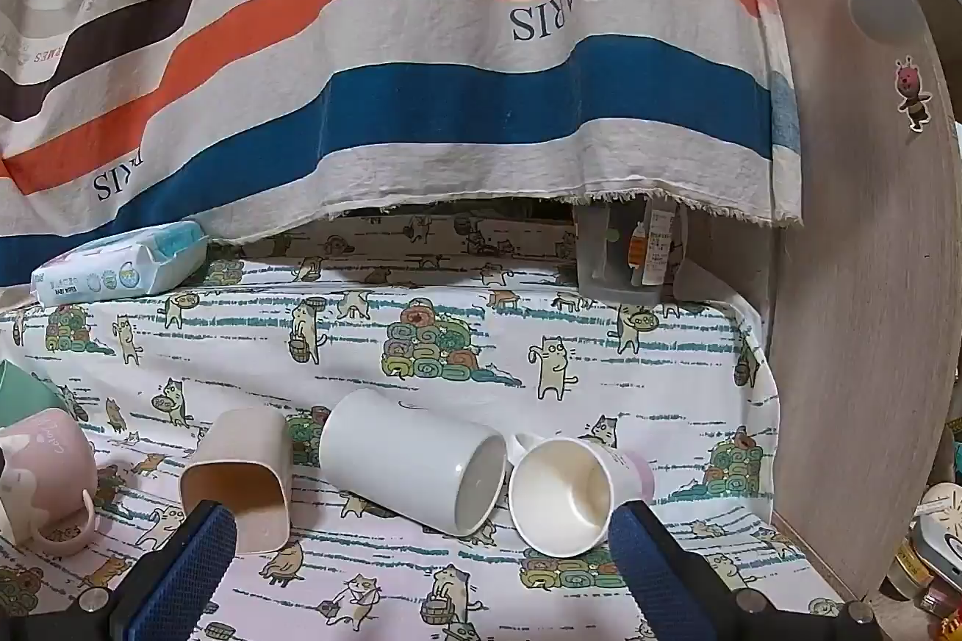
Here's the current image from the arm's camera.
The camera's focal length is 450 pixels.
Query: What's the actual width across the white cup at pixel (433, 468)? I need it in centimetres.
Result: Around 7.1 cm.
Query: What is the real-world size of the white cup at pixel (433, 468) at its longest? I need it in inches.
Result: Around 5.1 in.
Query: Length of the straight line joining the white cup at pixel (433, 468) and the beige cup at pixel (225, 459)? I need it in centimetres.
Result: Around 12.6 cm.
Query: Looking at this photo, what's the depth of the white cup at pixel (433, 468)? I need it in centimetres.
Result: Around 26.9 cm.
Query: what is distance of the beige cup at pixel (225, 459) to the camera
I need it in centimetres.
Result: Around 24.8 cm.
